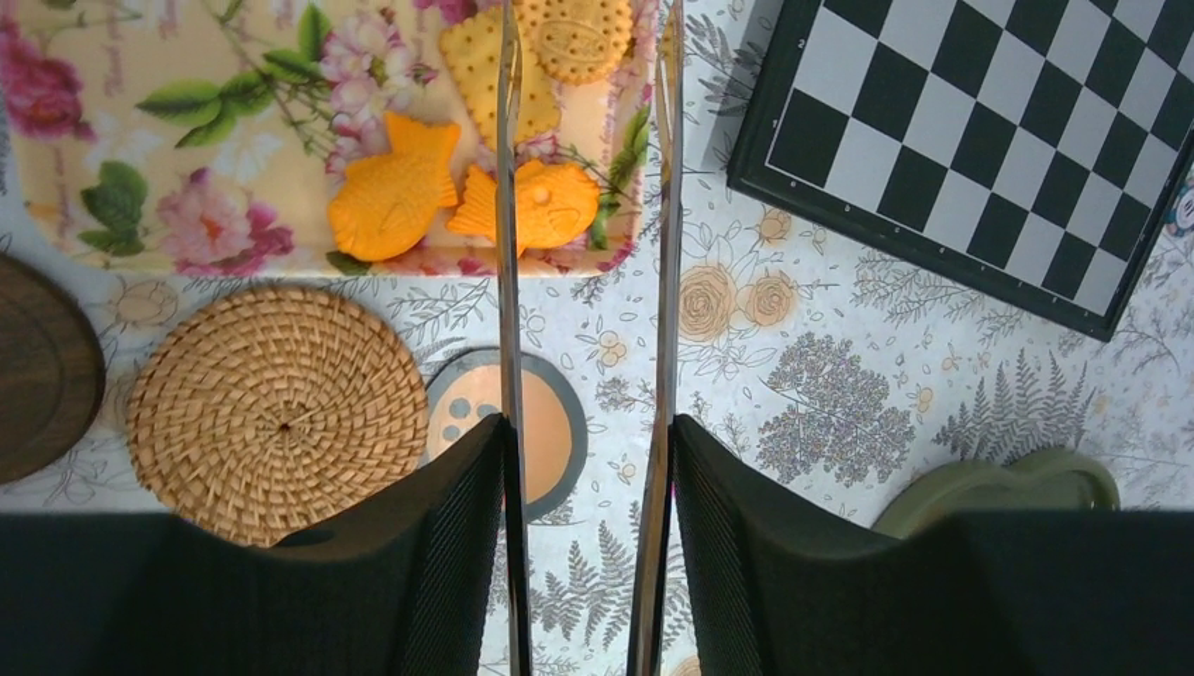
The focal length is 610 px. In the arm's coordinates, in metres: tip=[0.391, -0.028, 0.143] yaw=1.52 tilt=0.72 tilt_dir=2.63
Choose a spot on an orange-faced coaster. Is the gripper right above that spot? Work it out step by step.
Orange-faced coaster: pixel (466, 386)
Spot straight below the gripper: (487, 321)
Error right in the picture: about -0.010 m
Error up in the picture: about -0.030 m
Picture right, in the arm's axes = (cos(yaw), sin(yaw)) = (cos(1.52), sin(1.52)) = (0.051, 0.999)
Picture up, in the arm's axes = (-sin(yaw), cos(yaw)) = (-0.999, 0.051)
Move = error right * picture right + error up * picture up = -0.010 * (0.051, 0.999) + (-0.030) * (-0.999, 0.051) = (0.029, -0.012) m
Target = tip + move = (0.391, -0.028) + (0.029, -0.012) = (0.420, -0.040) m
Length of the move = sqrt(0.029^2 + (-0.012)^2) = 0.031 m
Lined up (within 0.02 m)? 0.031 >= 0.02, so no
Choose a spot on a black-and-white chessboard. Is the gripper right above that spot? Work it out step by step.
Black-and-white chessboard: pixel (968, 126)
Spot straight below the gripper: (487, 321)
Error right in the picture: about 0.246 m
Error up in the picture: about 0.090 m
Picture right, in the arm's axes = (cos(yaw), sin(yaw)) = (cos(1.52), sin(1.52)) = (0.051, 0.999)
Picture up, in the arm's axes = (-sin(yaw), cos(yaw)) = (-0.999, 0.051)
Move = error right * picture right + error up * picture up = 0.246 * (0.051, 0.999) + 0.090 * (-0.999, 0.051) = (-0.077, 0.250) m
Target = tip + move = (0.391, -0.028) + (-0.077, 0.250) = (0.314, 0.222) m
Length of the move = sqrt((-0.077)^2 + 0.250^2) = 0.262 m
Lined up (within 0.02 m)? 0.262 >= 0.02, so no
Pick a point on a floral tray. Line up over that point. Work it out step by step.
Floral tray: pixel (196, 106)
Spot straight below the gripper: (487, 321)
Error right in the picture: about -0.098 m
Error up in the picture: about 0.084 m
Picture right, in the arm's axes = (cos(yaw), sin(yaw)) = (cos(1.52), sin(1.52)) = (0.051, 0.999)
Picture up, in the arm's axes = (-sin(yaw), cos(yaw)) = (-0.999, 0.051)
Move = error right * picture right + error up * picture up = -0.098 * (0.051, 0.999) + 0.084 * (-0.999, 0.051) = (-0.089, -0.094) m
Target = tip + move = (0.391, -0.028) + (-0.089, -0.094) = (0.302, -0.122) m
Length of the move = sqrt((-0.089)^2 + (-0.094)^2) = 0.129 m
Already lined up (within 0.02 m)? 0.129 >= 0.02, so no
